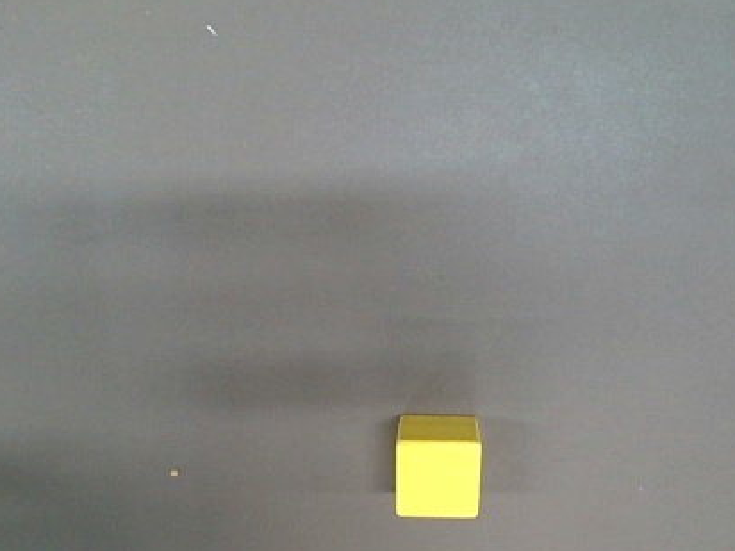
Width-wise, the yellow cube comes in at 4.9 cm.
